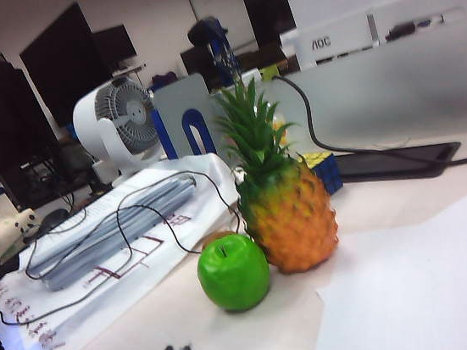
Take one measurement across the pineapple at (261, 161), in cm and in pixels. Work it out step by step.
True size: about 21.3 cm
Edges: (226, 91), (313, 265)
Apparent size = sqrt((313 - 226)^2 + (265 - 91)^2) = 195 px
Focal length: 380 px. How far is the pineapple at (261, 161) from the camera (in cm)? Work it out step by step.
Depth = focal length * true size / apparent size = 380 * 21.3 / 195 = 41.5 cm
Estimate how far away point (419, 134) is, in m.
0.660
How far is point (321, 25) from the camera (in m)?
0.897
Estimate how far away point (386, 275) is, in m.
0.384
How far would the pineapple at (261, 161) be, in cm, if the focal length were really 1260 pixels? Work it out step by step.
Depth = focal length * true size / apparent size = 1260 * 21.3 / 195 = 137.6 cm
